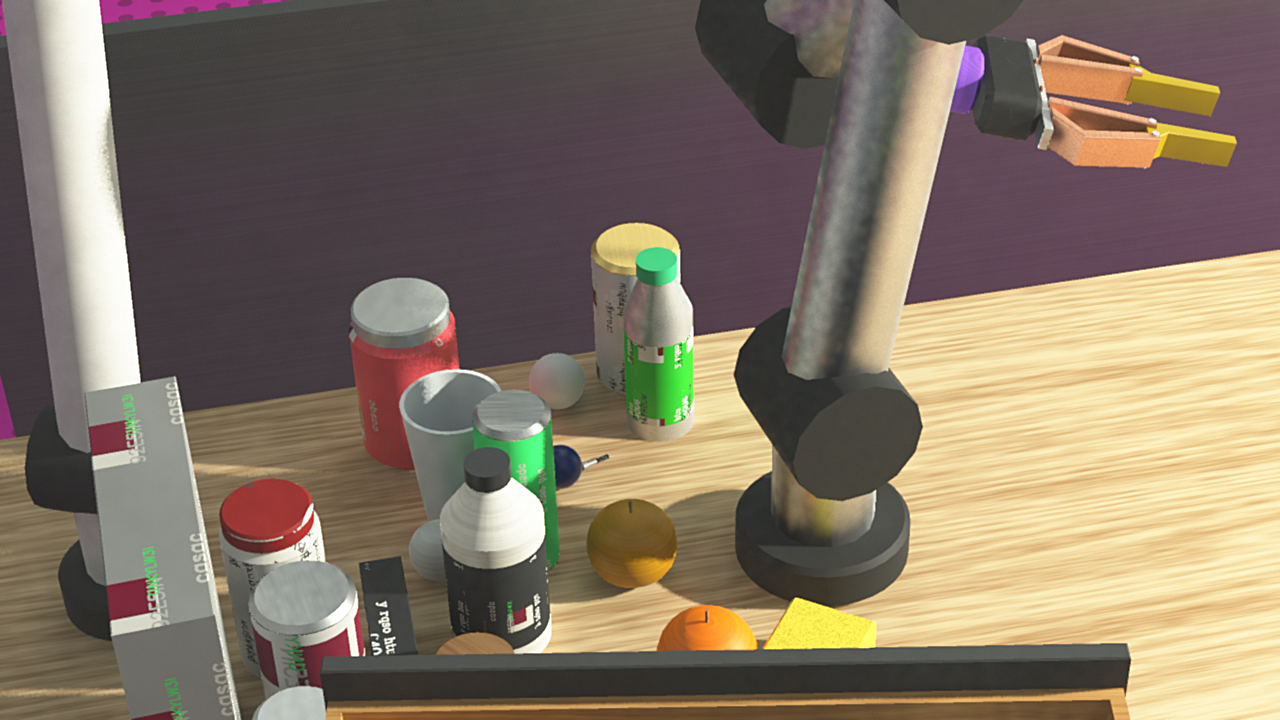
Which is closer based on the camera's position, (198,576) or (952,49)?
(198,576)

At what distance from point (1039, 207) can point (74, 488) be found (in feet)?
3.262

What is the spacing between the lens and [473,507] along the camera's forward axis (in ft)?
4.664

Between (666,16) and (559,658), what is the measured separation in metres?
0.849

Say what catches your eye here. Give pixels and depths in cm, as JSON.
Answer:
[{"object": "box", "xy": [157, 557], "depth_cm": 118.1}, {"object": "can", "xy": [303, 622], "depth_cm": 135.0}]

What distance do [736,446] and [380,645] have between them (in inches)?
14.39

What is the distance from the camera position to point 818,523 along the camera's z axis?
150.7cm

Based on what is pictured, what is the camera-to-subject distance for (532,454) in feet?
4.864

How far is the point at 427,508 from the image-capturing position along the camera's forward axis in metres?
1.583

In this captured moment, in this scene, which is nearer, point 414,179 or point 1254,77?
point 414,179

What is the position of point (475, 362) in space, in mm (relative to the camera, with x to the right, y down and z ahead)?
(-151, 2, 2040)

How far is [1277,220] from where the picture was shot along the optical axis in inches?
84.27

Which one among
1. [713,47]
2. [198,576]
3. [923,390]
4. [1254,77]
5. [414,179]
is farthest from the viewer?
[1254,77]

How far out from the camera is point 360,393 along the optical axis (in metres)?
1.622

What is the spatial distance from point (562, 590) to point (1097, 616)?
1.201ft

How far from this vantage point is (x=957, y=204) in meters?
2.048

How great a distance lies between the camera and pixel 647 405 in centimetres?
164.9

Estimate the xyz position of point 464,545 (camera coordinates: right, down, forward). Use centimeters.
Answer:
(-11.2, 11.9, 142.4)
